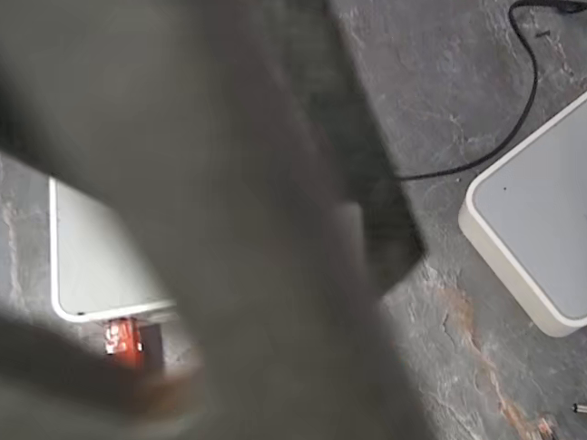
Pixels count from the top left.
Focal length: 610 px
When point (461, 428) and point (546, 0) are compared by camera distance, the farther is point (546, 0).
Along the camera's viewing axis, point (502, 26) is 29 cm out.
When point (516, 58) and point (425, 379) are compared by distance to the camera, the closer is point (425, 379).
In the real scene, point (516, 58) and point (474, 2) are separated by 3 cm, point to point.
Point (474, 2) appears at a camera distance of 30 cm.
The real-world distance between point (425, 379) and point (461, 428) is approximately 2 cm.
